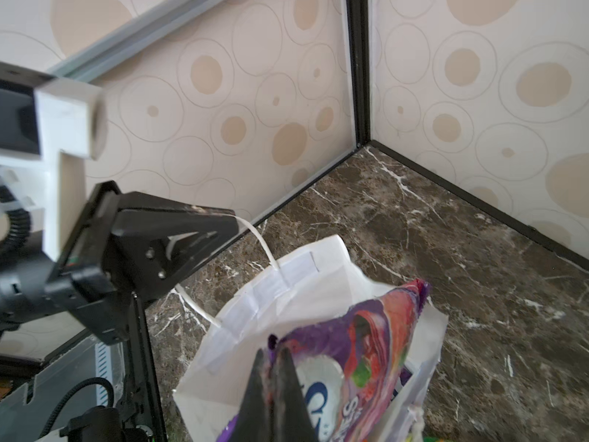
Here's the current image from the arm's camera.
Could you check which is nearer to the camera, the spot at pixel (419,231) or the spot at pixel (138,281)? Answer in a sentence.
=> The nearer one is the spot at pixel (138,281).
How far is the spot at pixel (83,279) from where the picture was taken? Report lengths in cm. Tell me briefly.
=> Somewhere near 12.4 centimeters.
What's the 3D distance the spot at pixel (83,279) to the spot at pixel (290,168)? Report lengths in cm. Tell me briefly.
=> approx 57.9 centimeters
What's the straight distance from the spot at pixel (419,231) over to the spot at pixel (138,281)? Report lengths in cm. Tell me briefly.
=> About 50.3 centimeters, straight-line.
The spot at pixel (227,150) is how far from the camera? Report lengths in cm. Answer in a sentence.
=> It's about 53.6 centimeters away.
